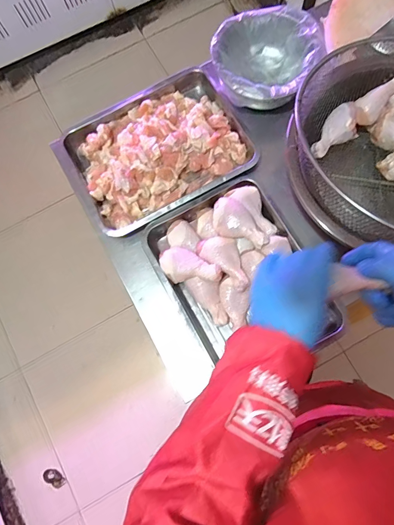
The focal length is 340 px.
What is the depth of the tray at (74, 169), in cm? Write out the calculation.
Opposite edges: (74, 192), (233, 107)
True size ≈ 36.1 cm
Size in pixels = √((233 - 74)² + (192 - 107)²) = 180 px
Depth = focal length × true size / size in pixels = 340 × 36.1 / 180 = 68.2 cm
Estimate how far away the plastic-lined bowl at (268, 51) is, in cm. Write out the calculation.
Opposite edges: (209, 52), (326, 52)
True size ≈ 23.7 cm
Size in pixels = 326 - 209 = 117 px
Depth = focal length × true size / size in pixels = 340 × 23.7 / 117 = 68.9 cm
